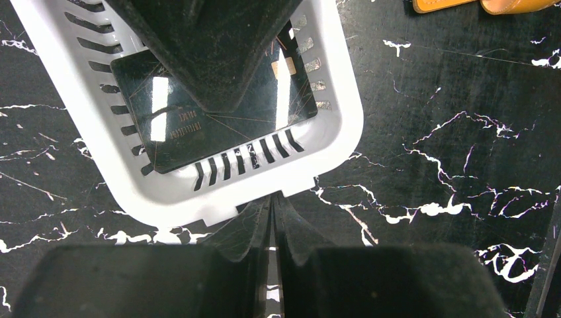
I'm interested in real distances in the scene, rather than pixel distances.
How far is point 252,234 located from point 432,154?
0.448ft

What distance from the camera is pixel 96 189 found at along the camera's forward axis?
0.494ft

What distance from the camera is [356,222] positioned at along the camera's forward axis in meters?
0.174

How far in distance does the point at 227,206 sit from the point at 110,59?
85 mm

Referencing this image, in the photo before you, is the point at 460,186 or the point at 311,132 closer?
the point at 311,132

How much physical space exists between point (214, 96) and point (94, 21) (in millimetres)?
86

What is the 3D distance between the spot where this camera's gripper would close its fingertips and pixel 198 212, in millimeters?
42

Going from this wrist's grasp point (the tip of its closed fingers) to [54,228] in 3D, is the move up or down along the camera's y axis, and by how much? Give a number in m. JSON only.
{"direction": "down", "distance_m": 0.018}

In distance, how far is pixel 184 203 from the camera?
0.118m

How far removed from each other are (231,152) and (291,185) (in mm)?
42

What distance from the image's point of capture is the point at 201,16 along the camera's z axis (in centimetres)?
6.9

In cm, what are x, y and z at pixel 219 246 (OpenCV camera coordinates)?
(-1.5, 2.2, 7.5)

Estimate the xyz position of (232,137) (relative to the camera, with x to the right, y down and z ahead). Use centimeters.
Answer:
(-2.1, -1.2, 14.1)

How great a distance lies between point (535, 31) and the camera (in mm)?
166

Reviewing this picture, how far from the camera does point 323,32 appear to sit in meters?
0.113

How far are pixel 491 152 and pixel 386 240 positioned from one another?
8.6 cm

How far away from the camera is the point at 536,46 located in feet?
0.550

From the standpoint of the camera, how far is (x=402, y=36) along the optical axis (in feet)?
0.514

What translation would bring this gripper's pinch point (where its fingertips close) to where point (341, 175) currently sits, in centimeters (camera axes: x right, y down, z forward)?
(4.1, -0.9, 1.8)

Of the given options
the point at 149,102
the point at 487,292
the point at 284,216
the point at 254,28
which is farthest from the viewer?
the point at 149,102

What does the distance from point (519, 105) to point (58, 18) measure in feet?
0.791

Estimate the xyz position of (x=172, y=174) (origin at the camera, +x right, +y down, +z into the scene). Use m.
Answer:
(-0.050, 0.006, 0.140)

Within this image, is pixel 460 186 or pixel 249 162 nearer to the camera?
pixel 249 162

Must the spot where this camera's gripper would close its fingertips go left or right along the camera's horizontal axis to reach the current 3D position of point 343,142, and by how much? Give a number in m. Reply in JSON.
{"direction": "right", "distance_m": 0.031}

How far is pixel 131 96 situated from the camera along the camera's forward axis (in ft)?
0.430

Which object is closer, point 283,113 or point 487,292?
point 487,292

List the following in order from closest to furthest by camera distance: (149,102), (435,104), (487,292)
(487,292)
(149,102)
(435,104)
